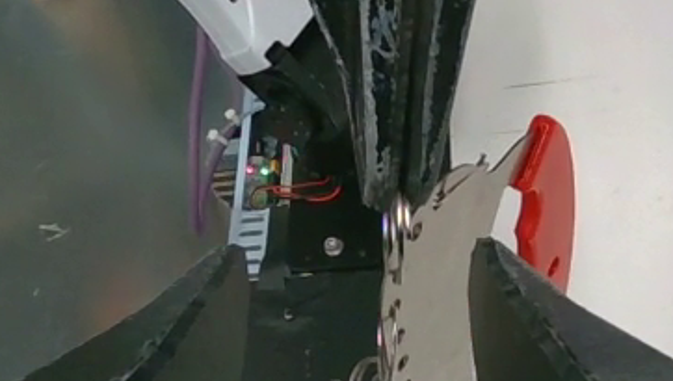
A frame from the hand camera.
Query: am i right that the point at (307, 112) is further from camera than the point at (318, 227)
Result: No
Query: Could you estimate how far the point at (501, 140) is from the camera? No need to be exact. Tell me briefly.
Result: Somewhere near 58 cm.
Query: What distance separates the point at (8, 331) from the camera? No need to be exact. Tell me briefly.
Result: Approximately 61 cm.
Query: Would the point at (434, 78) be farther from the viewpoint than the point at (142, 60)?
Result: No
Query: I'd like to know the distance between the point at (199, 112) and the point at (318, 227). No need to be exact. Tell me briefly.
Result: Approximately 16 cm.
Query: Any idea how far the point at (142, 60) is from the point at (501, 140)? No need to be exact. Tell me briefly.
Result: Close to 33 cm.
